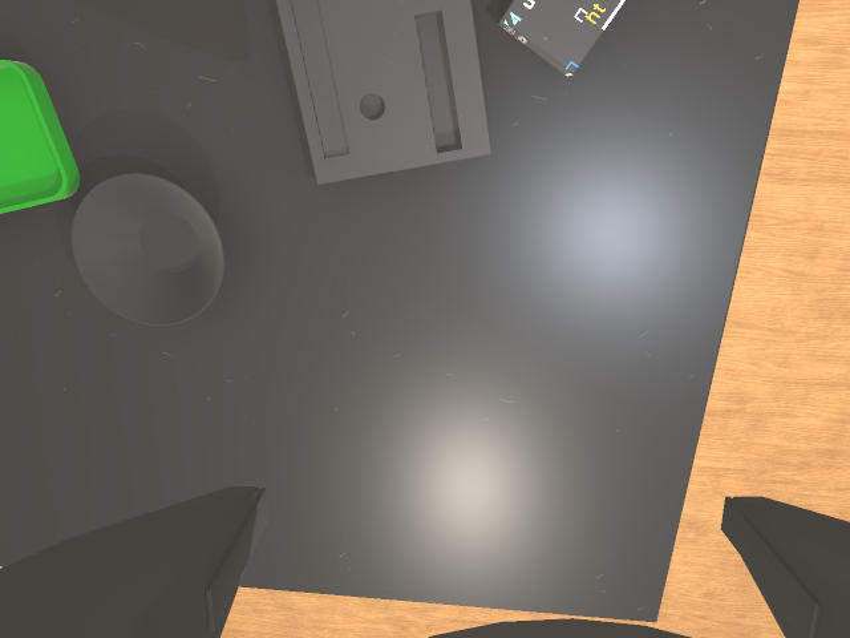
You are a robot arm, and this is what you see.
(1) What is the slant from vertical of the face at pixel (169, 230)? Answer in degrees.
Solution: 90
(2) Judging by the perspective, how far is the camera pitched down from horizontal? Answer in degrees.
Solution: 71
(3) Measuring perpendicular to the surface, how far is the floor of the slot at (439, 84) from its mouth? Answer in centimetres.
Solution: 1
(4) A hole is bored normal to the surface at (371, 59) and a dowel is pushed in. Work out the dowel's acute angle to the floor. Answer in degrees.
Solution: 90
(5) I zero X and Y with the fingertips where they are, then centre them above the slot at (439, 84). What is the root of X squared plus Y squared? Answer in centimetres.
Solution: 9
